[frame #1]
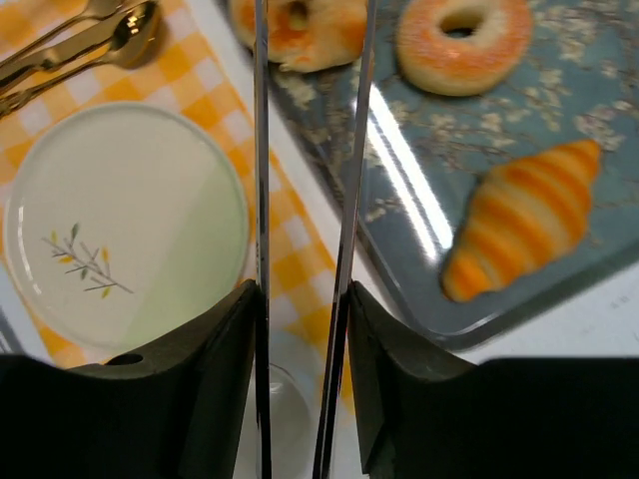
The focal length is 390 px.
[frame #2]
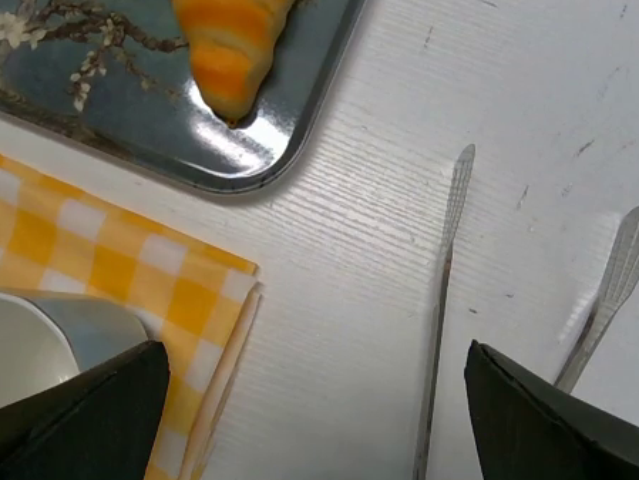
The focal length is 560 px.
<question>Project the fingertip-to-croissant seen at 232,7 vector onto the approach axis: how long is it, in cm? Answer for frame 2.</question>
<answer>About 19.9 centimeters.</answer>
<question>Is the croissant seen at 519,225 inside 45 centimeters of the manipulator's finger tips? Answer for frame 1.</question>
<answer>Yep.</answer>
